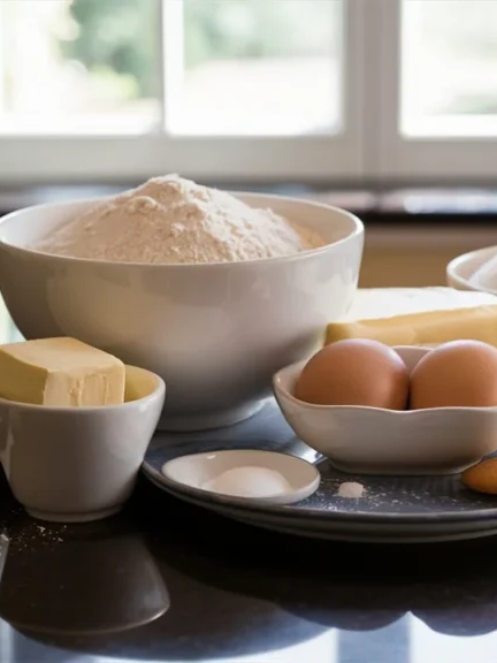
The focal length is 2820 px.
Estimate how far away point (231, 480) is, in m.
1.232
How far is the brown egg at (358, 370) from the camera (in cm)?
125.8
